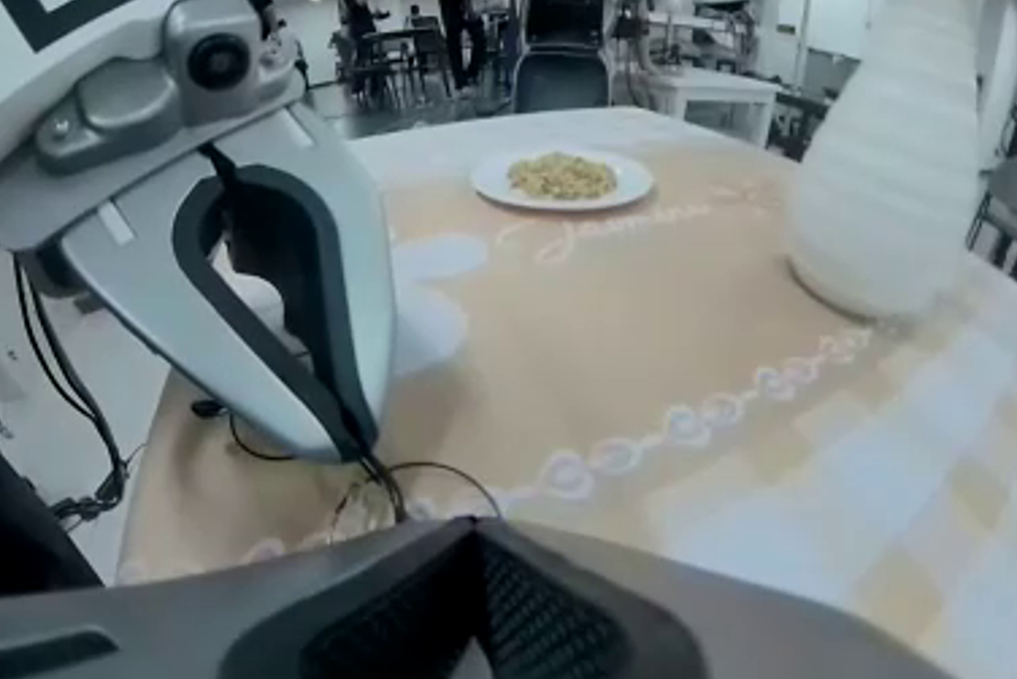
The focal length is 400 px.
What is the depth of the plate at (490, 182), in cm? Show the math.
Real span ~ 15.5 cm
Edges: (471, 178), (653, 178)
Span in pixels = 653 - 471 = 182 px
Distance from the camera = focal length * real span / span in pixels = 400 * 15.5 / 182 = 34.1 cm
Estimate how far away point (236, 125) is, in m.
0.109
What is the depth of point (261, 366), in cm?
10.3
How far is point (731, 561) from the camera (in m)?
0.100
